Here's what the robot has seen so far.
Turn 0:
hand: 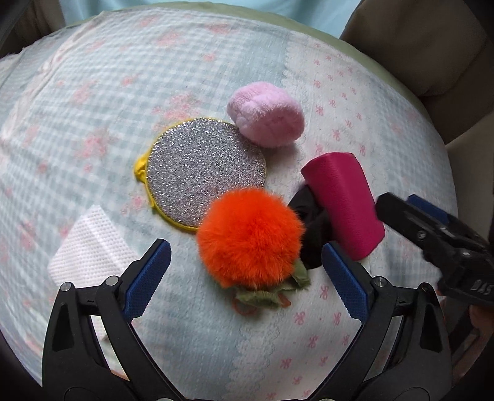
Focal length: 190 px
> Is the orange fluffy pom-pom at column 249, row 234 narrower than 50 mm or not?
no
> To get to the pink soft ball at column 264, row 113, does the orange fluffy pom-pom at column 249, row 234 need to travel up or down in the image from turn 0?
up
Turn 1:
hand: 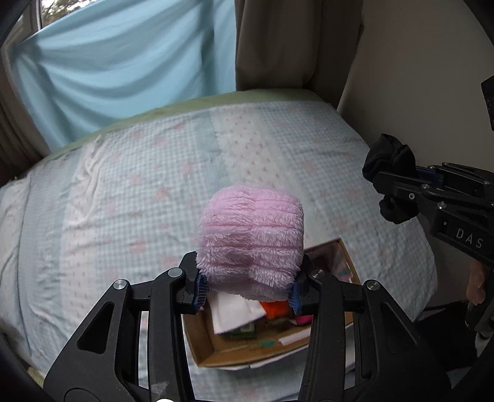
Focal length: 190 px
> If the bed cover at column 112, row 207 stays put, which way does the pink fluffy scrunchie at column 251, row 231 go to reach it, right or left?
left
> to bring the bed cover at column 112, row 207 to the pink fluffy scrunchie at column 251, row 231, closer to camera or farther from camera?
closer
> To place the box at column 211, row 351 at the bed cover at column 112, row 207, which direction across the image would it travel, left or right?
left
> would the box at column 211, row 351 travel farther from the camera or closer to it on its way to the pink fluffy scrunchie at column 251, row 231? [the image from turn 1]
closer
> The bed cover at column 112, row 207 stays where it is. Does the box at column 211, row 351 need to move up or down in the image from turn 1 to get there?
up
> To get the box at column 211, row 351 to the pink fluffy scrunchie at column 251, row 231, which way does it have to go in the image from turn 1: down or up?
up
